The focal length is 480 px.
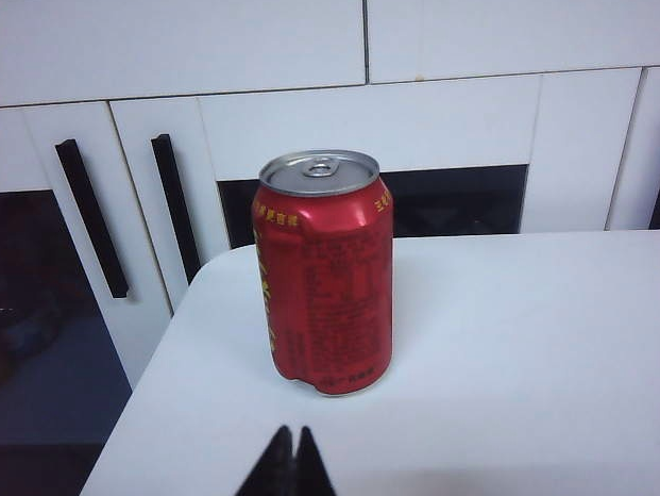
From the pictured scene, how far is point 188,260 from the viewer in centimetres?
42.9

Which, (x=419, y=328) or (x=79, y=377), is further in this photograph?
(x=79, y=377)

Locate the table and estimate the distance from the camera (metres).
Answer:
(501, 357), 0.260 metres

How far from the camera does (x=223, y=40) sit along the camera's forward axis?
0.35 metres

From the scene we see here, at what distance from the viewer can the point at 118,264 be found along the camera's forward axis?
1.447 feet

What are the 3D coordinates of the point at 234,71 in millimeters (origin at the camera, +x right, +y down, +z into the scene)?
(-70, -129, 356)

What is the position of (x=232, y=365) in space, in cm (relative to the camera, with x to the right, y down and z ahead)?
(-5.4, 6.5, 26.9)

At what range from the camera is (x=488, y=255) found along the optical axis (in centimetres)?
34.7

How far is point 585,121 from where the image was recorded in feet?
1.19

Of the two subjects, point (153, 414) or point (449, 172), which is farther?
point (449, 172)

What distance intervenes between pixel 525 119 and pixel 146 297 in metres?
0.37

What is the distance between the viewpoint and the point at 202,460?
8.62 inches

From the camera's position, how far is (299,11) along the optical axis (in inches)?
13.14

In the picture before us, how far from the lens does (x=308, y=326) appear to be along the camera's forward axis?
0.22 m

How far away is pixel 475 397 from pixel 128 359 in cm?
39.7

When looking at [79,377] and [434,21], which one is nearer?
[434,21]

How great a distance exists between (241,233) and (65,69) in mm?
181

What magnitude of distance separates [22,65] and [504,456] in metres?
0.41
